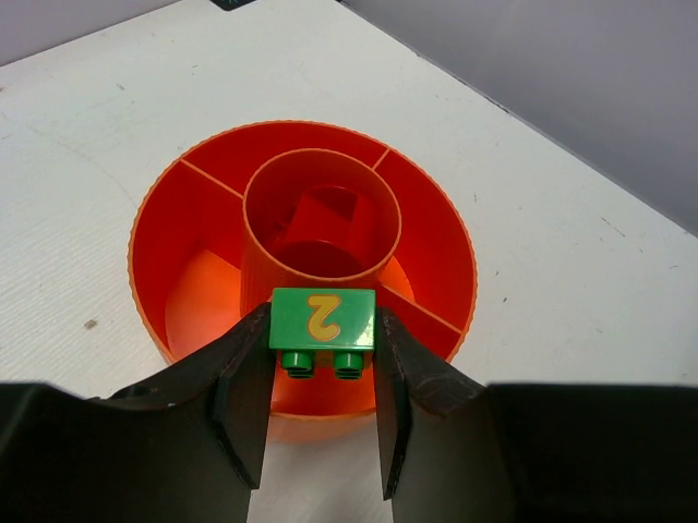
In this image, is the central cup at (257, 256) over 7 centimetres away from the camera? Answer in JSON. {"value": true}
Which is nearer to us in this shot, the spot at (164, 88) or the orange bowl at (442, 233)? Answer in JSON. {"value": "orange bowl at (442, 233)"}
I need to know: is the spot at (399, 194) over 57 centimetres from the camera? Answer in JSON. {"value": false}
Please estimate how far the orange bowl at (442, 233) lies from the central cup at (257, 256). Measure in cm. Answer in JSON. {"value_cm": 10.5}
